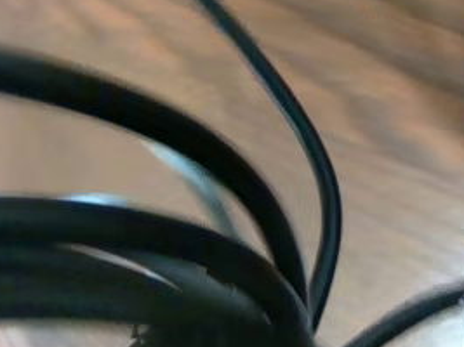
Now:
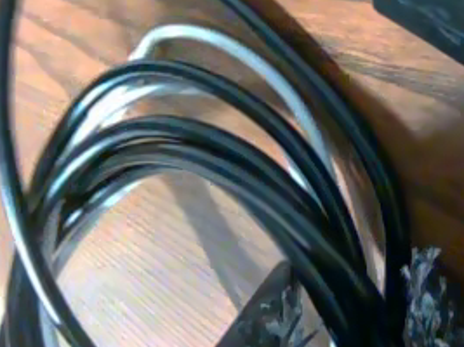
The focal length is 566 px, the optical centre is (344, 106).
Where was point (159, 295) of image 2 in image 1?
hidden
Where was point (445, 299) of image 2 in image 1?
on the gripper
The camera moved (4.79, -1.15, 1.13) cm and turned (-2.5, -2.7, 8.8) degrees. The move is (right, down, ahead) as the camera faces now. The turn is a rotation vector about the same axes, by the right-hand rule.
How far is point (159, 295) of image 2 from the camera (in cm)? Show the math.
In image 1: hidden, so can't triangulate
Estimated depth ≈ 18.3 cm
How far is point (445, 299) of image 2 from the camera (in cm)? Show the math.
In image 1: it moves with the camera, so can't triangulate
Estimated depth ≈ 8.0 cm
